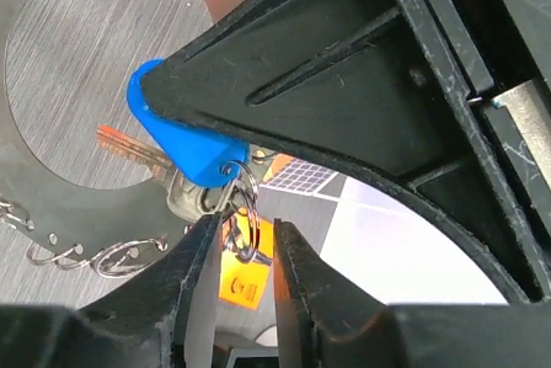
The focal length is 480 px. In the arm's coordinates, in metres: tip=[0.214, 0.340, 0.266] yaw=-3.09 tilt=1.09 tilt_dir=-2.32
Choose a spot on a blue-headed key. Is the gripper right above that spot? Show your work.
Blue-headed key: pixel (204, 154)
Where the gripper would land: (244, 227)
Offset right in the image ≈ -0.004 m
Offset up in the image ≈ 0.022 m
Image right, in the arm's axes = (cos(yaw), sin(yaw)) = (cos(-3.09), sin(-3.09)) = (-0.999, -0.052)
Image up, in the arm's axes = (-sin(yaw), cos(yaw)) = (0.052, -0.999)
Move = offset right × image right + offset up × image up = -0.004 × (-0.999, -0.052) + 0.022 × (0.052, -0.999) = (0.005, -0.022) m
Target = tip + move = (0.214, 0.340) + (0.005, -0.022) = (0.219, 0.318) m
Distance to move = √(0.005² + (-0.022)²) = 0.023 m
Lined up (within 0.02 m)? 0.023 ≥ 0.02, so no
